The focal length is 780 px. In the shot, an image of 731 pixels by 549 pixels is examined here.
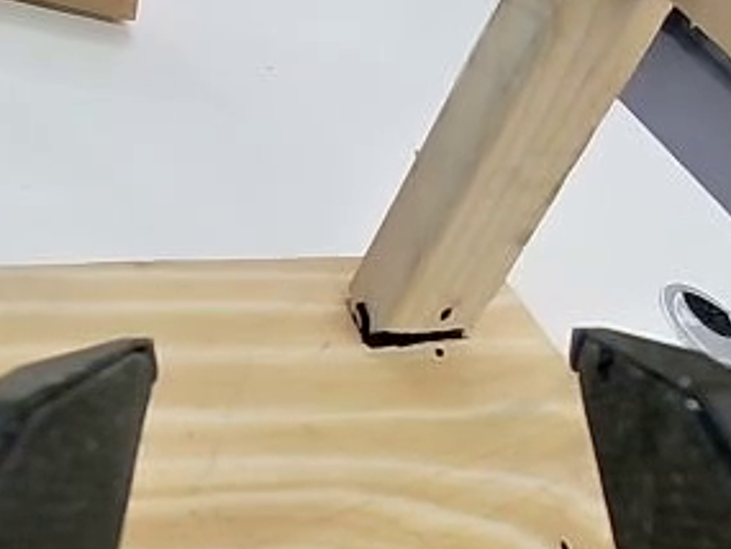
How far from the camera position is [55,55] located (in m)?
0.241

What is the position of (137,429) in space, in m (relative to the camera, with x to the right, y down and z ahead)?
(-0.028, 0.019, 0.096)

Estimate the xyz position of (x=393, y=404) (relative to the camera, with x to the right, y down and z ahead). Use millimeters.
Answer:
(7, 32, 190)

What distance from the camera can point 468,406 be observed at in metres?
0.200

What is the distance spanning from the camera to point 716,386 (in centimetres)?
7.4

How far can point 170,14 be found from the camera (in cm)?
28.5

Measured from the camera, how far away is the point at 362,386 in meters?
0.190

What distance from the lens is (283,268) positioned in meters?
0.209

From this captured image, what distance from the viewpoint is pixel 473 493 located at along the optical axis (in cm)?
18.1

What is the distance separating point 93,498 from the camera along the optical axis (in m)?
0.084

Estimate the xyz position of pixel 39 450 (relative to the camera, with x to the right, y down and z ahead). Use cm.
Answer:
(-2.9, 1.6, 7.2)

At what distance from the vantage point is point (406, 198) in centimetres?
19.1
